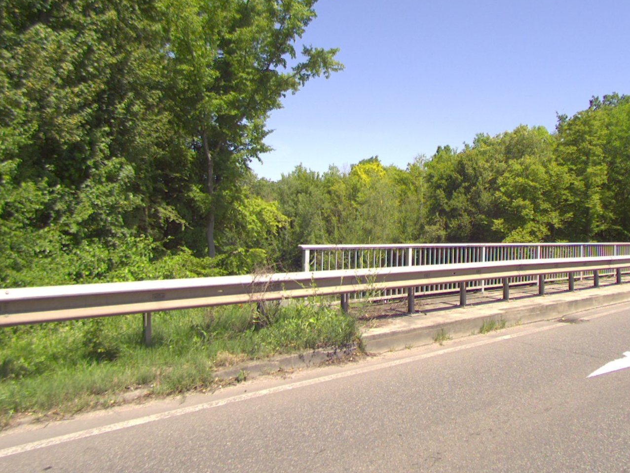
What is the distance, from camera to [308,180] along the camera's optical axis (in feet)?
252

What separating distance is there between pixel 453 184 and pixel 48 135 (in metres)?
43.5

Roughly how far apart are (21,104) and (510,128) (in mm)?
51556

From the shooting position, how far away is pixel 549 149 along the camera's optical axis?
3945cm

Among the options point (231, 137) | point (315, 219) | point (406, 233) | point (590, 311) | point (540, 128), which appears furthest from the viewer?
point (315, 219)

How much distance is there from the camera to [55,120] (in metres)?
7.83

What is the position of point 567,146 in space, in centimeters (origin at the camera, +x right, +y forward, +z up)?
(2100, 3959, 718)

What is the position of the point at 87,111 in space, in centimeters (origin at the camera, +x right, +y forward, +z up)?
(-438, 968, 231)

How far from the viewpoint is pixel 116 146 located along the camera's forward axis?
1009 cm

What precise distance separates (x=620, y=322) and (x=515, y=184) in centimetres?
3368

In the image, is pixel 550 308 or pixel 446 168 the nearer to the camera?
pixel 550 308

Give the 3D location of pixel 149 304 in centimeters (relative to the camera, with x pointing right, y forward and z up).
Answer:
(-157, 476, -62)

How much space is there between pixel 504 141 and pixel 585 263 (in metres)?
37.4

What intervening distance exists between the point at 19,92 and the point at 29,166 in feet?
5.80

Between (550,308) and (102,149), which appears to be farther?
(102,149)

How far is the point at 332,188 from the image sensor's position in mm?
74248

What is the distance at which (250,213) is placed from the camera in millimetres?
19413

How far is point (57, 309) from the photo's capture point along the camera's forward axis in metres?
4.34

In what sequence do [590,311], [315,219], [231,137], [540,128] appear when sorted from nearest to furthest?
[590,311]
[231,137]
[540,128]
[315,219]

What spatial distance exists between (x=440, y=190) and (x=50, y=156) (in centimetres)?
4129

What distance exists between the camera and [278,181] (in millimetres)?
72926

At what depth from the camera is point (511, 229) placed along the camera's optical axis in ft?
126

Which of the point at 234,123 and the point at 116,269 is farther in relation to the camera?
the point at 234,123
